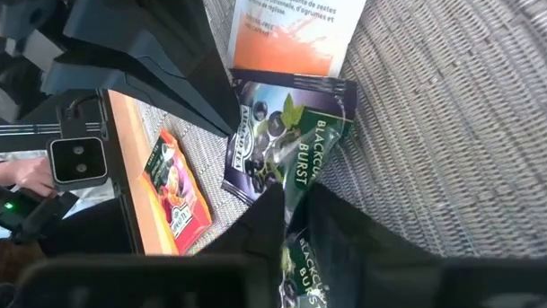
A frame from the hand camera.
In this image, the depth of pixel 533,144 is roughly 6.6 cm.
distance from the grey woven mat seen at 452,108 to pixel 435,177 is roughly 1.9 cm
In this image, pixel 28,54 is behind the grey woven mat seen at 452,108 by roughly 3.4 cm.
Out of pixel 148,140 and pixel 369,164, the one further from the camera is pixel 148,140.
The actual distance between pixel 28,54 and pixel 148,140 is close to 12.6 cm.
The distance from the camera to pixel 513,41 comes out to 6.7 cm.
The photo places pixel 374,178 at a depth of 9.4 cm.
